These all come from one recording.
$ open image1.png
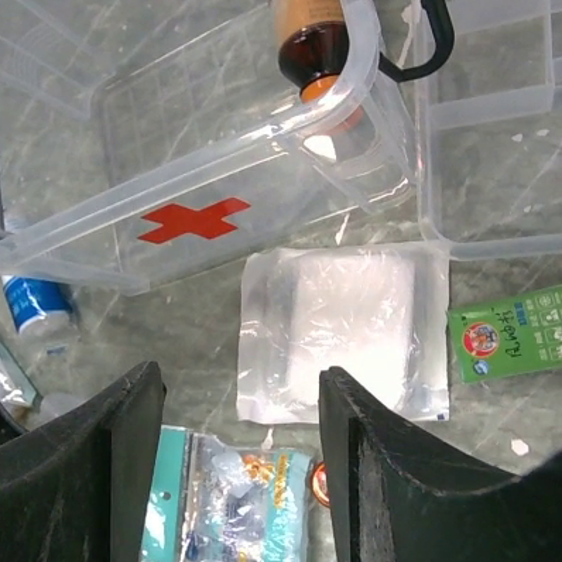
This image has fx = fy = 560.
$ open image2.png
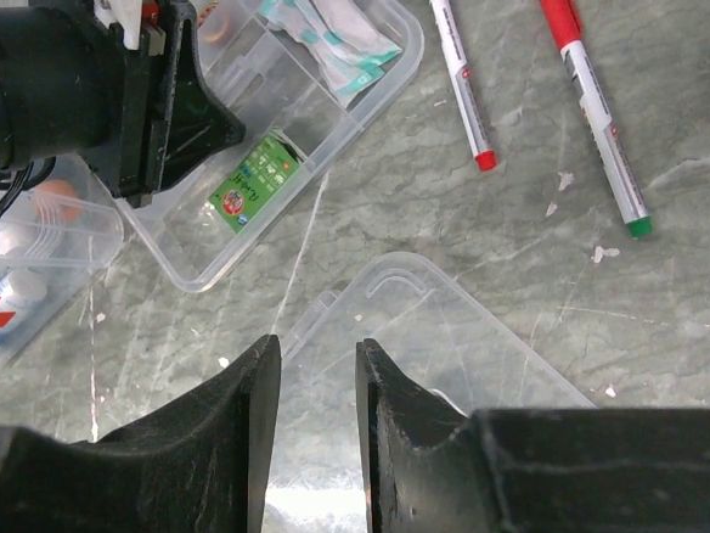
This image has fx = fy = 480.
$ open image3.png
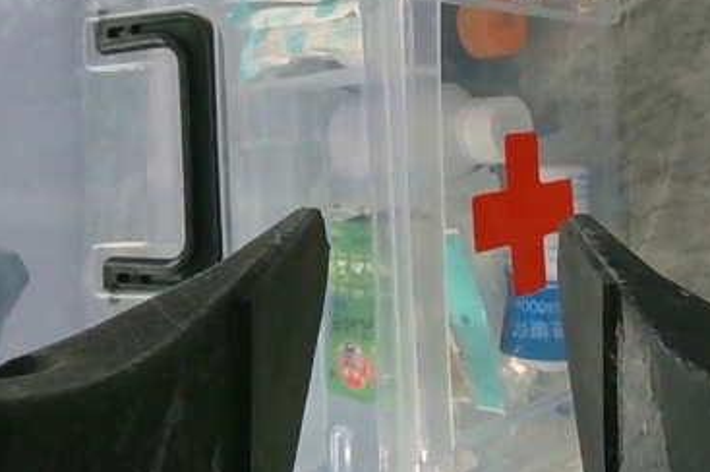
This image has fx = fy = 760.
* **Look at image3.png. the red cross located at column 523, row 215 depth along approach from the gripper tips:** 0.07 m
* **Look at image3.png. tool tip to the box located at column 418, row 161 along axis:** 0.05 m
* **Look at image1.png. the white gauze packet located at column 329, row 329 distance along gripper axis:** 0.09 m
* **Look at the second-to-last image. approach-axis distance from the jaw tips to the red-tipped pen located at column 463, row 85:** 0.16 m
